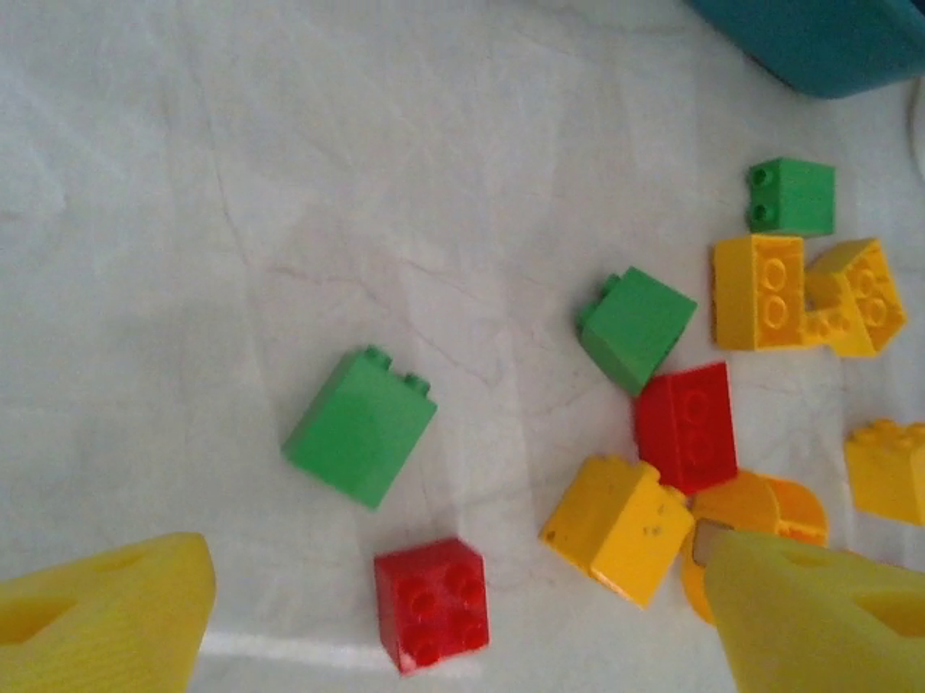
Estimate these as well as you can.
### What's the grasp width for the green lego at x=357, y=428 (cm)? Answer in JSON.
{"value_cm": 3.3}

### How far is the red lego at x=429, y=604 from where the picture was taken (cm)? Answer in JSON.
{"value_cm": 17.4}

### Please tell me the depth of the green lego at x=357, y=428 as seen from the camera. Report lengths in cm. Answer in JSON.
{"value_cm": 17.0}

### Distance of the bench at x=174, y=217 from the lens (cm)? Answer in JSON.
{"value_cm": 16.3}

